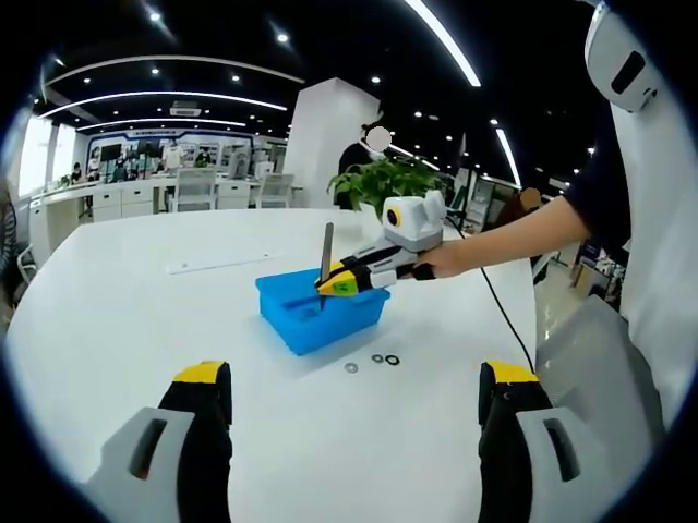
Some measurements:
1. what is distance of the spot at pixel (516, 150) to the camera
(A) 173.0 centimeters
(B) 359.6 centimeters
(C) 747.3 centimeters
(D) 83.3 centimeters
B
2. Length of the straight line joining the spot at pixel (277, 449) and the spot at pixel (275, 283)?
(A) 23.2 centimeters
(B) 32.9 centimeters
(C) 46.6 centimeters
A
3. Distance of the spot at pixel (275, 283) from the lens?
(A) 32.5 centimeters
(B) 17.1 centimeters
A
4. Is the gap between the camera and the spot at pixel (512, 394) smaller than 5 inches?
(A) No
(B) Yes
B
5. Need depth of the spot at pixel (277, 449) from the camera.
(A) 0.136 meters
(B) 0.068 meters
A
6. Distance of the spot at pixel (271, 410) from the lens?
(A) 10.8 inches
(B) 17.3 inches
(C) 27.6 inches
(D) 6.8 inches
D
